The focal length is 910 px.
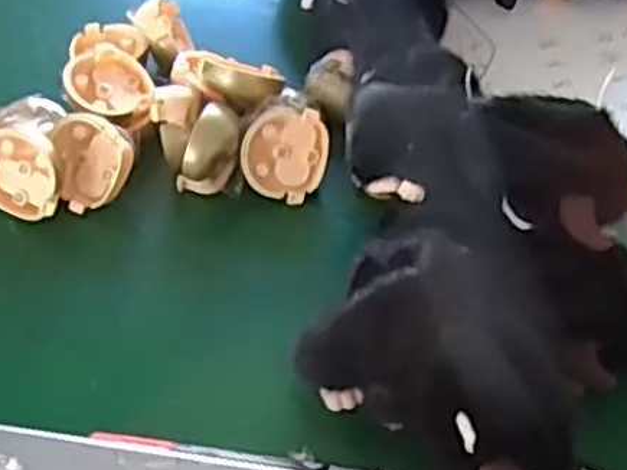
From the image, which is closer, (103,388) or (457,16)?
(103,388)

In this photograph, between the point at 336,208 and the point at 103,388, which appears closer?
the point at 103,388

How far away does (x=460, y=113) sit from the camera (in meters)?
0.44

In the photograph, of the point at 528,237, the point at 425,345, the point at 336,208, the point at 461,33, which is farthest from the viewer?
the point at 461,33

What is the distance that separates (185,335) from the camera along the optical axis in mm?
467

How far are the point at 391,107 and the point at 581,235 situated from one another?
0.362ft

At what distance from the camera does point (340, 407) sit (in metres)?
0.42

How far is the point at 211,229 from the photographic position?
1.654ft

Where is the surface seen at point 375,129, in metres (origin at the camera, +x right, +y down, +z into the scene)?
(0.031, -0.053, 0.457)

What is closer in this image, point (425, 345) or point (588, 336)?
point (425, 345)

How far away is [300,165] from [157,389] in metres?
0.15

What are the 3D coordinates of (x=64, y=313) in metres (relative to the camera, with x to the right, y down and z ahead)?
(-0.128, 0.040, 0.463)

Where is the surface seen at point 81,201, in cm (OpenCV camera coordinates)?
(-12.6, -1.8, 49.2)

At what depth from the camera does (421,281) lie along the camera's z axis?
0.39 metres

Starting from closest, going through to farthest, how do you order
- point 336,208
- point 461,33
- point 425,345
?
1. point 425,345
2. point 336,208
3. point 461,33

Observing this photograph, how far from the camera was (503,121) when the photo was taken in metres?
0.43

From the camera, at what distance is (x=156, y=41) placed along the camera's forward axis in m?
0.54

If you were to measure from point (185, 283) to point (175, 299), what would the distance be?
0.01m

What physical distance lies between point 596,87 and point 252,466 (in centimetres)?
33.6

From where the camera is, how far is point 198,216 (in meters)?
0.51

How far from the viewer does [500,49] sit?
58.5 cm

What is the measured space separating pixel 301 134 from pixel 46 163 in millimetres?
137

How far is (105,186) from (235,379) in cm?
12.8
